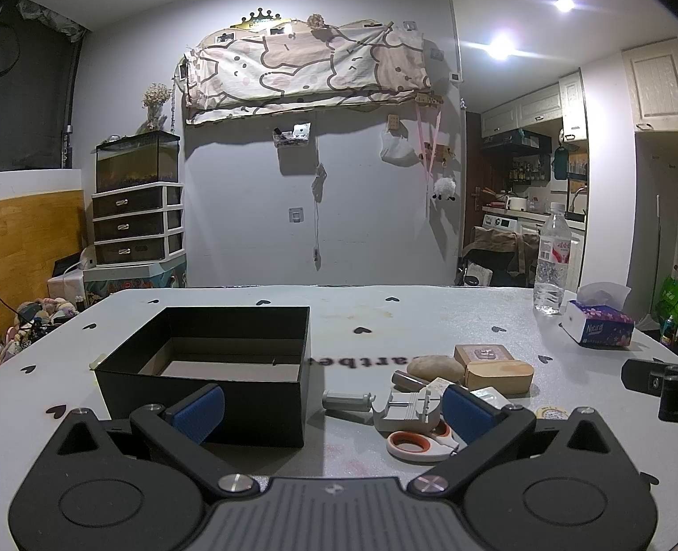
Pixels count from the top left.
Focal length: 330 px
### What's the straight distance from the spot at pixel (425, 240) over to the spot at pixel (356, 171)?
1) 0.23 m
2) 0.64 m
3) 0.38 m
3)

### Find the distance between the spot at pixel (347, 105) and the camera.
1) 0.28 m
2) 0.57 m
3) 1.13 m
3)

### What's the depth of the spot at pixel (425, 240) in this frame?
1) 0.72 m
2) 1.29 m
2)

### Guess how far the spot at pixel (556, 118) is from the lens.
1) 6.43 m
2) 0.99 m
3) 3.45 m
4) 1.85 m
4)

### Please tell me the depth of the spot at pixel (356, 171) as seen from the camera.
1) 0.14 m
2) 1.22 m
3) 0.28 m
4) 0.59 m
2)

